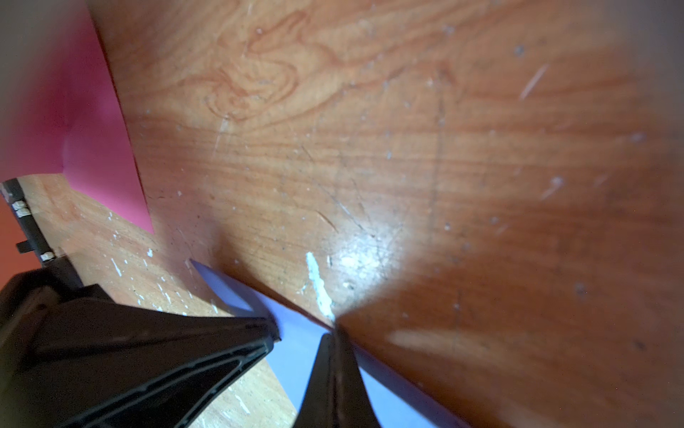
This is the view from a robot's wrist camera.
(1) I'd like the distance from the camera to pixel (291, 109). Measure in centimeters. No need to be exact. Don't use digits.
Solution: eight centimetres
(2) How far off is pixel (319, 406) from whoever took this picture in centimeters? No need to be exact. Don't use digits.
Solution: six centimetres
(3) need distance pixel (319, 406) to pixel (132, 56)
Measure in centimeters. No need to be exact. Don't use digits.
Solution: sixteen centimetres
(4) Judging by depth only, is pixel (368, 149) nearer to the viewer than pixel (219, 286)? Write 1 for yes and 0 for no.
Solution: 1
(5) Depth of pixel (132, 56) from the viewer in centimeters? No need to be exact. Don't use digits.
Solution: eleven centimetres
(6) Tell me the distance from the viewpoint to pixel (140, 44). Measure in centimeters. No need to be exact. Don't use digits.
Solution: eleven centimetres
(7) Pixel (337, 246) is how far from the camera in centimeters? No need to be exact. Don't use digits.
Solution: eight centimetres
